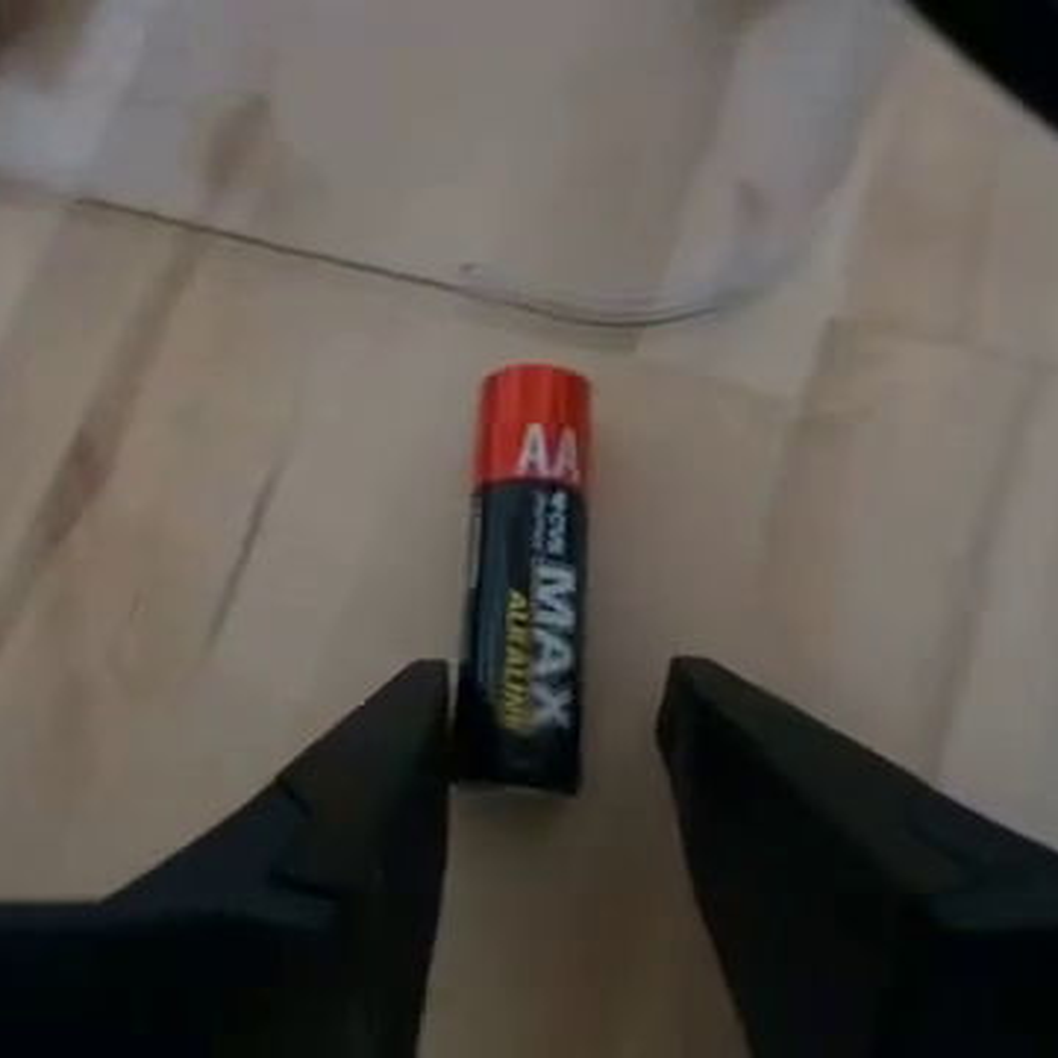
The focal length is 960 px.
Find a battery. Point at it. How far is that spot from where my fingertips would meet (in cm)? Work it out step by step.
Where the fingertips would meet: pixel (553, 703), depth ≈ 11.0 cm
Battery: pixel (521, 671), depth ≈ 10.1 cm
Forward = object depth - fingertip depth = 10.1 - 11.0 = -0.9 cm
Right of the fingertips ≈ -0.4 cm
Down from the fingertips ≈ -0.5 cm
Straight-line distance = sqrt(forward^2 + right^2 + down^2) = sqrt((-0.9)^2 + (-0.4)^2 + (-0.5)^2) = 1.1 cm
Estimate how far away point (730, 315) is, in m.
0.124
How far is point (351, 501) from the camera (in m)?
0.124
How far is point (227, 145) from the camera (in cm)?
14.6
